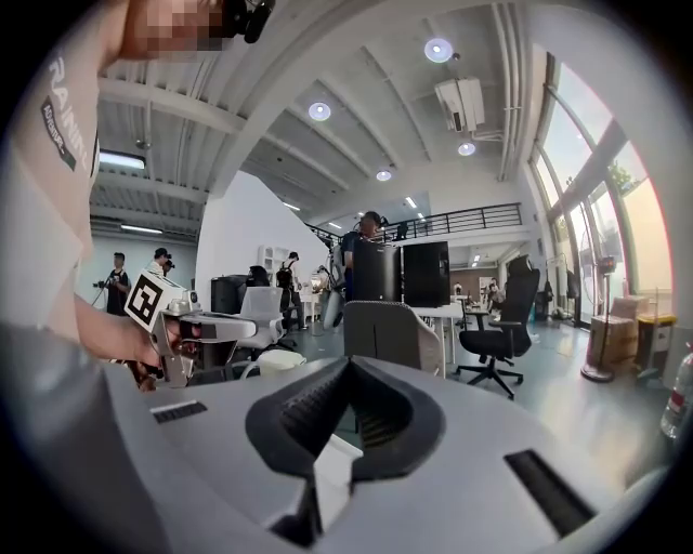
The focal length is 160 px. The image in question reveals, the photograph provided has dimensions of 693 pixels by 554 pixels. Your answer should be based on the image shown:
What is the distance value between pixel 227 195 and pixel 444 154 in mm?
6800

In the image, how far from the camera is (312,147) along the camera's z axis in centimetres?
486.8

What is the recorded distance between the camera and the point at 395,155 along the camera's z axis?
5164 millimetres

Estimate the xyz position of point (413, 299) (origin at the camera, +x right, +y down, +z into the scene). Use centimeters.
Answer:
(48.2, 16.4, 118.8)

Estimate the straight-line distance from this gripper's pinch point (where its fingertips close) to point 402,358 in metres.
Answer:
0.565

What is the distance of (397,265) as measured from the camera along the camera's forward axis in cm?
125.3

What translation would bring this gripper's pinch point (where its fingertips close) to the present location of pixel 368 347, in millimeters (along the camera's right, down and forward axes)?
(87, 239, 540)

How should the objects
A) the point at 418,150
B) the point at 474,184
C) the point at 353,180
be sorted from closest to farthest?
the point at 474,184 → the point at 418,150 → the point at 353,180

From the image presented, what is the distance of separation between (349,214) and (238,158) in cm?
647.3

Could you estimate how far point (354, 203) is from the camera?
7.258 meters

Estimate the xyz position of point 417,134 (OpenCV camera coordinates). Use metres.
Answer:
(2.262, -4.768, 4.186)

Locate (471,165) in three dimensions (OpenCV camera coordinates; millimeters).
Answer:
(4265, -3944, 4250)

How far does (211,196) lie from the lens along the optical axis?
6.588 ft

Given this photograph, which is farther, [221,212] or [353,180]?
[353,180]

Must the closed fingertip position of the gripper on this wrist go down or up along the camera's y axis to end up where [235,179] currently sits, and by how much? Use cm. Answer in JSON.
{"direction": "up", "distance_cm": 207.5}

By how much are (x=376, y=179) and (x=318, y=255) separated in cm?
461.4

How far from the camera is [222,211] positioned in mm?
2325

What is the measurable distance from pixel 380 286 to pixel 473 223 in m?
5.344

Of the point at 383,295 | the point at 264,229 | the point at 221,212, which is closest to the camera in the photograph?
the point at 383,295

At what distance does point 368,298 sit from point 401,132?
5.995 meters

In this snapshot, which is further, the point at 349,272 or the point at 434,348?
the point at 349,272

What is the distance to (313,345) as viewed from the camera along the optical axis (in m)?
2.328

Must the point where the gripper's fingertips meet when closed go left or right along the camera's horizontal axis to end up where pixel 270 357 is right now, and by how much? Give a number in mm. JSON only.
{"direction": "left", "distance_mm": 507}

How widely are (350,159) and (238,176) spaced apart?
169.64 inches

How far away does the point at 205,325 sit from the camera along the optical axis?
181 mm

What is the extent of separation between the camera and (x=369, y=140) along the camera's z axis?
4646mm

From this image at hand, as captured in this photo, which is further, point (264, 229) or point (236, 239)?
point (264, 229)
